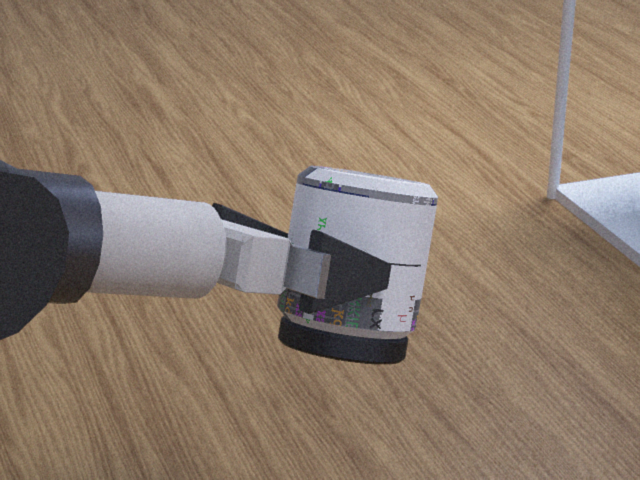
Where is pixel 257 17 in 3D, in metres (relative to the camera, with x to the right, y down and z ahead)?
(-0.093, -0.331, 2.125)

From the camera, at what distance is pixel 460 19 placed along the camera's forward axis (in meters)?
2.124

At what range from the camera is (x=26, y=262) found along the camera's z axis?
65.9 centimetres

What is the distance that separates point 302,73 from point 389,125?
0.215m

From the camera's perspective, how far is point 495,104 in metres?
1.803

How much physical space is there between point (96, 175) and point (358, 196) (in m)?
0.854

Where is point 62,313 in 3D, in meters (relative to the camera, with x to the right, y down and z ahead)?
(-0.236, 0.067, 1.307)

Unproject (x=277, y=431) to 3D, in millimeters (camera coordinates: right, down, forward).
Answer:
(-34, 152, 1137)

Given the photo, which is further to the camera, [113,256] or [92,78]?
[92,78]

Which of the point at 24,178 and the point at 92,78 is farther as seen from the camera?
the point at 92,78

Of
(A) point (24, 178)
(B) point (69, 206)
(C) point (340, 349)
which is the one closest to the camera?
(A) point (24, 178)

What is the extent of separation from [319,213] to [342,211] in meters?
0.014

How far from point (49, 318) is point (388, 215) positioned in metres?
0.592

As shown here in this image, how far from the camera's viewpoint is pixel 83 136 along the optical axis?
1695mm

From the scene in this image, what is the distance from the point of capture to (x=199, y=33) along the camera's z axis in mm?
2053

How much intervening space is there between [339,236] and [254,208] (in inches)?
28.93

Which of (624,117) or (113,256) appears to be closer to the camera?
(113,256)

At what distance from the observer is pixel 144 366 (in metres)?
1.224

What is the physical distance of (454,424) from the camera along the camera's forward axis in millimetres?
1148

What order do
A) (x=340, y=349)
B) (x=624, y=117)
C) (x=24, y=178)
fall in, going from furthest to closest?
1. (x=624, y=117)
2. (x=340, y=349)
3. (x=24, y=178)

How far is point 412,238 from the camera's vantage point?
2.611 ft

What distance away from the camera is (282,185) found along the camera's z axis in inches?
61.85

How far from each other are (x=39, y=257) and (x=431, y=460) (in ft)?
1.693
